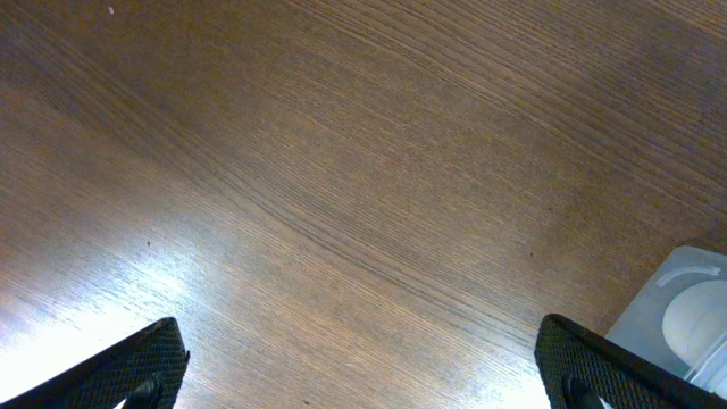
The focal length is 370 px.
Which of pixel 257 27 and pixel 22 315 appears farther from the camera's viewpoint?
pixel 22 315

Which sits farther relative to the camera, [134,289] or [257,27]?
[134,289]

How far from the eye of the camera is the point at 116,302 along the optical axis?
358mm

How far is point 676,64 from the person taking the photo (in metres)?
0.256

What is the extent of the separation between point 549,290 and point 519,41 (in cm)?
19.3

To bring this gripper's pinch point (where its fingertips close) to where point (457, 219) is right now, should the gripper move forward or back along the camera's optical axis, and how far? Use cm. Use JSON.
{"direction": "forward", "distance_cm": 20.1}

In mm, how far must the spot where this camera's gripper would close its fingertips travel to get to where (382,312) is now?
231

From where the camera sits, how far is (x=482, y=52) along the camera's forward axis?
27.3 cm

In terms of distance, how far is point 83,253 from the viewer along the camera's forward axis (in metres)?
0.355

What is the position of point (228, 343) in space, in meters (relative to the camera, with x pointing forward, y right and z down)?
(0.347, -0.129, 0.131)

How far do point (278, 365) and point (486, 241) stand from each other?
0.720ft

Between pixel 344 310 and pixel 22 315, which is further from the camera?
pixel 22 315

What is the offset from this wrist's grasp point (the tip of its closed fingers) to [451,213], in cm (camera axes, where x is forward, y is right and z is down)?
(20.1, 7.0, -2.8)

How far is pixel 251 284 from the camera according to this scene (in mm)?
333

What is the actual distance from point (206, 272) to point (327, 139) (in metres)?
0.167

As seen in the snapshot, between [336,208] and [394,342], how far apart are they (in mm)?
128

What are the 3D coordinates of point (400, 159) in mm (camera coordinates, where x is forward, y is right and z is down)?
(295, 28, -37)

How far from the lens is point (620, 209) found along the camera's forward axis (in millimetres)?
277

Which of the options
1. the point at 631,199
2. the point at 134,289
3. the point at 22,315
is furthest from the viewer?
the point at 22,315

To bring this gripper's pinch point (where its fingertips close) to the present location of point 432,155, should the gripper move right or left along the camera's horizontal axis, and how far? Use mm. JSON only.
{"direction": "right", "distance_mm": 54}

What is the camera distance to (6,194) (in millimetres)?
356

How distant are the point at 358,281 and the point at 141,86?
25.2 centimetres

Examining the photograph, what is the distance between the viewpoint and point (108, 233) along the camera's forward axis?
0.346 m

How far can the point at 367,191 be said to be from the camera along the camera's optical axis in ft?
0.995

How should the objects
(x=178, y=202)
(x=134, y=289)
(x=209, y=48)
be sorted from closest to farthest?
(x=209, y=48)
(x=178, y=202)
(x=134, y=289)

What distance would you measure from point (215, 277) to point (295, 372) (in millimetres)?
115

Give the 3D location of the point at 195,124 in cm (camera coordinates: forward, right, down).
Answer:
(31.6, -14.5, -7.0)
